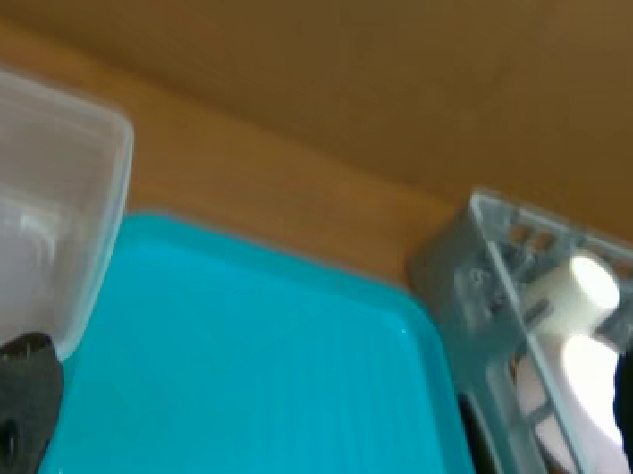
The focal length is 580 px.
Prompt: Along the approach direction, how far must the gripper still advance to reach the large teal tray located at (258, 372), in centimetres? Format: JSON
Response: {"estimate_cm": 23.2}

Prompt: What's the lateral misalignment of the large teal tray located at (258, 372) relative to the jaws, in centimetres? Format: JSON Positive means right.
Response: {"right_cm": -6.0}

